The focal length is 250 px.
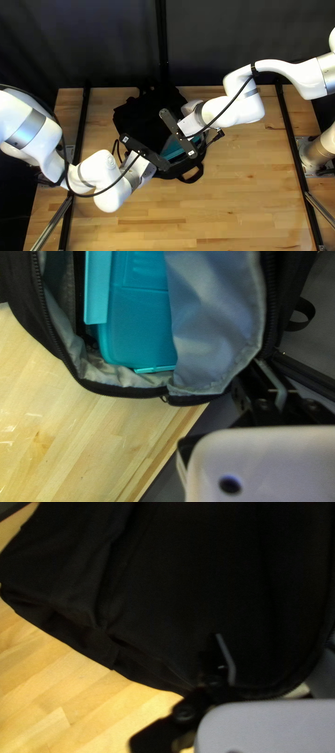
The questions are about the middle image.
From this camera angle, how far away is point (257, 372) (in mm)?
137

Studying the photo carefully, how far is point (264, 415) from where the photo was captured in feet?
0.356

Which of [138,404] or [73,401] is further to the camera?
[138,404]

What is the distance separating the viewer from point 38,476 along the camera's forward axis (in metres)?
0.369

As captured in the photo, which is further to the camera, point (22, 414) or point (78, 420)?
point (78, 420)

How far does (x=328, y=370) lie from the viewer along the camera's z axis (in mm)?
535

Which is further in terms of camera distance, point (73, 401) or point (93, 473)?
point (93, 473)

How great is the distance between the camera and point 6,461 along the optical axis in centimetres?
32.7

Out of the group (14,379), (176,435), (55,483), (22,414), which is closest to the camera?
(14,379)

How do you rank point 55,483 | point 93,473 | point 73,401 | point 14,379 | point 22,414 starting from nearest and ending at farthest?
1. point 14,379
2. point 22,414
3. point 73,401
4. point 55,483
5. point 93,473

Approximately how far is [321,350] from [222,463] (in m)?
0.591

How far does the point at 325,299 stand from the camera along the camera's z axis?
58.3 centimetres

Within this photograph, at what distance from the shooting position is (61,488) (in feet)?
1.341

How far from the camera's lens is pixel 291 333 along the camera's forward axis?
61.0 centimetres

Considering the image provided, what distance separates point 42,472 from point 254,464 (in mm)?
390

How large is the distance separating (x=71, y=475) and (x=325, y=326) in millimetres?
613

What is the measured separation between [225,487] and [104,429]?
0.356 m

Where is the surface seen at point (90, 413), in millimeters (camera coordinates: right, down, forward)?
(-116, 55, 364)

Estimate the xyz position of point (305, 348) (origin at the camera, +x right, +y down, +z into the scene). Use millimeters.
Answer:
(321, -66, 579)

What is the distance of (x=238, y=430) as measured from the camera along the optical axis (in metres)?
0.081

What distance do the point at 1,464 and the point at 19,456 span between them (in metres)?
0.023

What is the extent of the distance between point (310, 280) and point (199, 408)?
43.3 cm

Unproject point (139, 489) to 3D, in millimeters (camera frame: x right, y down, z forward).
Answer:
(-61, 250, 540)
